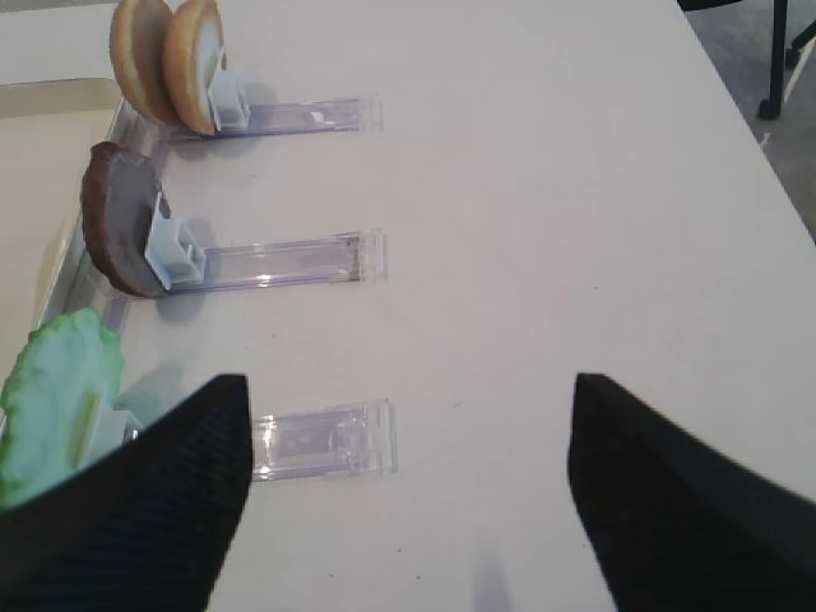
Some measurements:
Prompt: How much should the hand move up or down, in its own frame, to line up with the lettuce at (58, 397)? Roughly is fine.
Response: You'd move 8 cm down.

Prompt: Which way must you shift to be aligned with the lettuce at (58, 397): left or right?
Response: Looks like left.

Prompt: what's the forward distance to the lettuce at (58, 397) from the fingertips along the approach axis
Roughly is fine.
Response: 13 cm or so.

